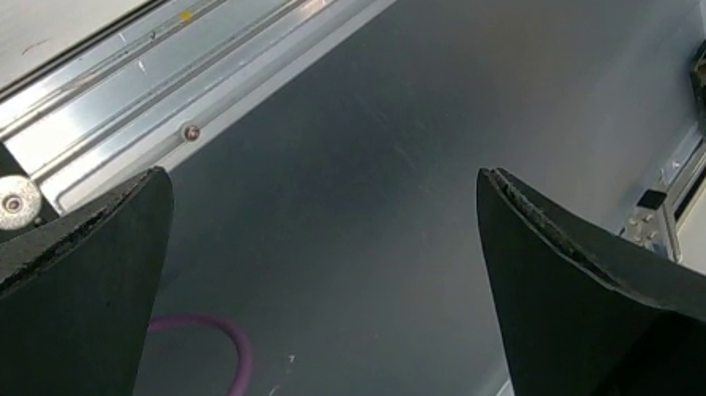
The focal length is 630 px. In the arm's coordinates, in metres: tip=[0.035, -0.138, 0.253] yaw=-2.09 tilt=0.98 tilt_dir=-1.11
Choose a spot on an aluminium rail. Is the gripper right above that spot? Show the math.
Aluminium rail: at (241, 62)
Where the gripper would land: (56, 94)
Offset right in the picture ≈ 0.115 m
Offset up in the picture ≈ 0.014 m
Picture right, in the arm's axes = (cos(yaw), sin(yaw)) = (cos(-2.09), sin(-2.09)) = (-0.496, -0.868)
Picture up, in the arm's axes = (-sin(yaw), cos(yaw)) = (0.868, -0.496)
Move = offset right × picture right + offset up × picture up = 0.115 × (-0.496, -0.868) + 0.014 × (0.868, -0.496) = (-0.045, -0.107) m
New position = tip + move = (0.035, -0.138) + (-0.045, -0.107) = (-0.010, -0.245) m
Distance to move = √((-0.045)² + (-0.107)²) = 0.116 m
Lined up (within 0.02 m)? 0.116 ≥ 0.02, so no
